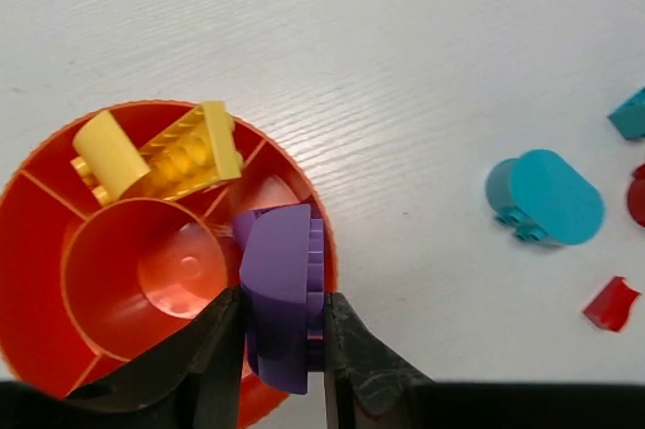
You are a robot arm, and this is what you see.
Guess the length of the purple lego @ (280, 239). I need it in centimeters.
5.5 cm.
width of the purple lego @ (280, 239) in centimeters?
2.0 cm.
The purple lego @ (280, 239) to the round orange tub @ (87, 283), how far in centimeters?
9.3 cm.
